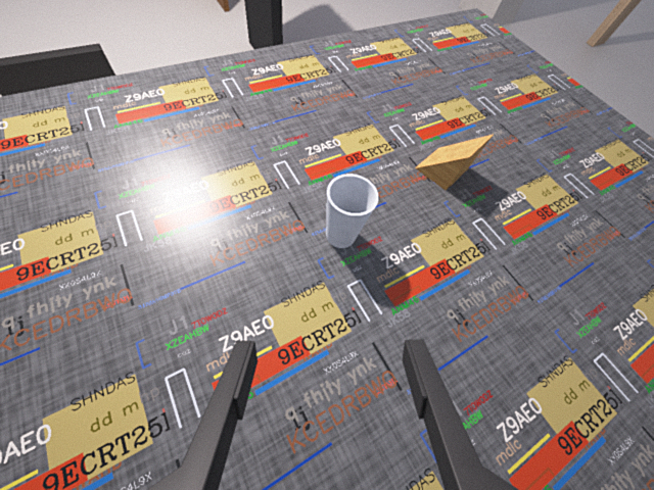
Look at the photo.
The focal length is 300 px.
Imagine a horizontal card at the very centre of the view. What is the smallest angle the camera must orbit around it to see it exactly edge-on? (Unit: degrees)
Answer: 61 degrees
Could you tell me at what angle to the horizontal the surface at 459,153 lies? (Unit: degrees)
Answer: 49 degrees
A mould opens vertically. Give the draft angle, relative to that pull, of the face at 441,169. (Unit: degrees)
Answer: 0 degrees
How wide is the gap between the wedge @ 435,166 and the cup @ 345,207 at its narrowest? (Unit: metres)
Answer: 0.181 meters
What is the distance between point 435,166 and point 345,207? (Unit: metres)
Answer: 0.193 meters
